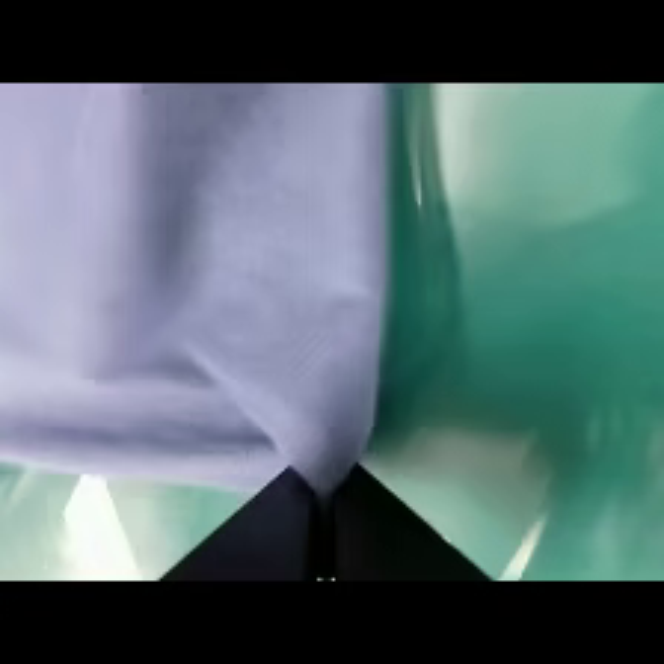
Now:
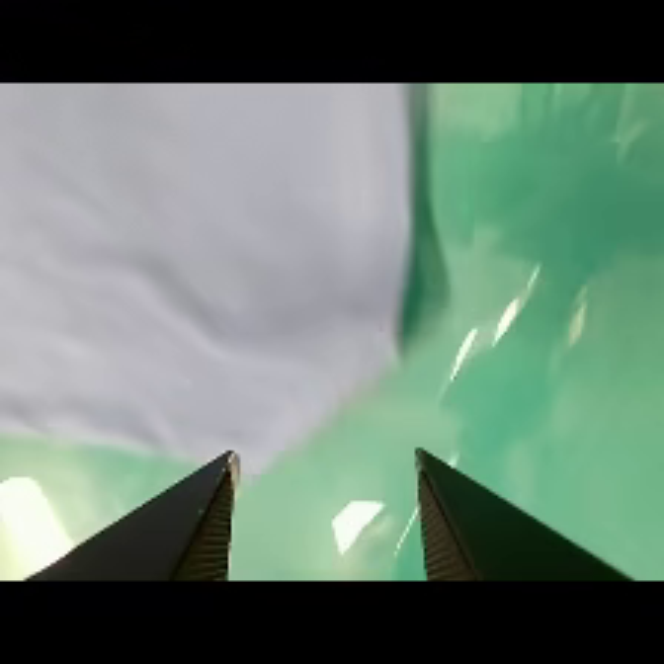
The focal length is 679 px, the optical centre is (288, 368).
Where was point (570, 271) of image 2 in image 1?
out of view
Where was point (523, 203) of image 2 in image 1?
out of view
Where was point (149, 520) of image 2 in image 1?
on the gripper
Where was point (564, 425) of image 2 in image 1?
out of view
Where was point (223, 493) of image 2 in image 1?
on the gripper
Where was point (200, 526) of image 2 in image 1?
on the gripper
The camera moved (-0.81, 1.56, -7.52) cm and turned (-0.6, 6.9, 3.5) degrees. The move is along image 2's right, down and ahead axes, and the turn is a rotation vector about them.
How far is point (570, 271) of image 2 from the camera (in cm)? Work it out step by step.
Same point in image 1: out of view, so can't triangulate
Estimated depth: about 21.5 cm
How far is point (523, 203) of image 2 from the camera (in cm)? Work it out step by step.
Same point in image 1: out of view, so can't triangulate
Estimated depth: about 20.9 cm
